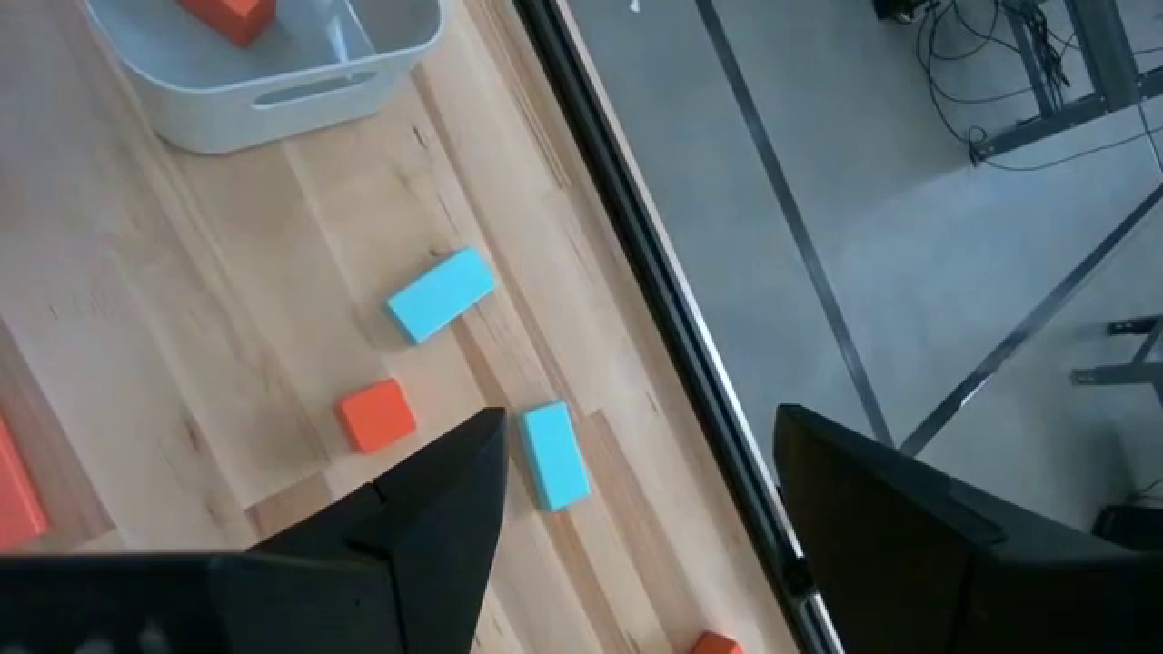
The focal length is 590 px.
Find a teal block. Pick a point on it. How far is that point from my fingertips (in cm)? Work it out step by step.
Where the fingertips would meet: pixel (650, 428), depth: about 10.9 cm
Teal block: pixel (458, 282), depth: about 34.4 cm
Forward = object depth - fingertip depth = 34.4 - 10.9 = 23.5 cm
Right of the fingertips: about -8.9 cm
Down from the fingertips: about -4.5 cm
Total distance = sqrt(forward^2 + right^2 + down^2) = sqrt(23.5^2 + (-8.9)^2 + (-4.5)^2) = 25.5 cm
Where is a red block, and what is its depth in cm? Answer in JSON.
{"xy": [22, 515], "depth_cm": 23.3}
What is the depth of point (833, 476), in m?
0.08
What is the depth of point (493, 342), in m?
0.36
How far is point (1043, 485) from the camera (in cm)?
252.7
